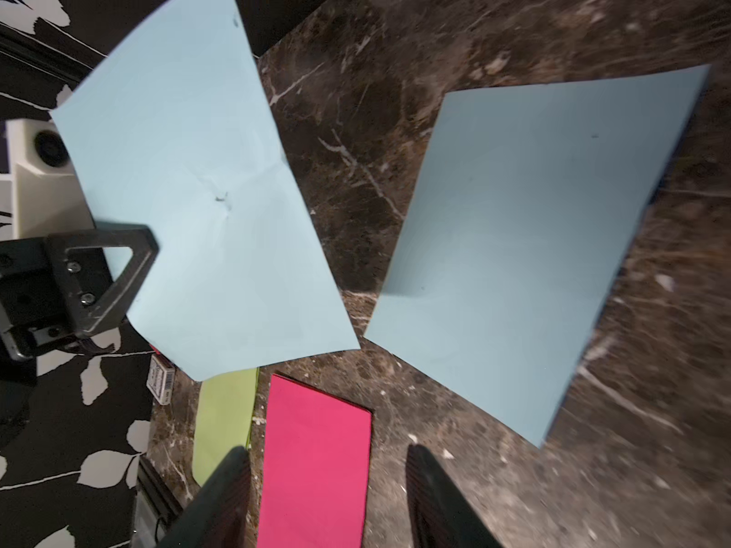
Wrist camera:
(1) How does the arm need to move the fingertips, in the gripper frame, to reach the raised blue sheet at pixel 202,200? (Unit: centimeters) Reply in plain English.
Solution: Should be 6.2 cm left, 5.3 cm up and 9.3 cm forward.
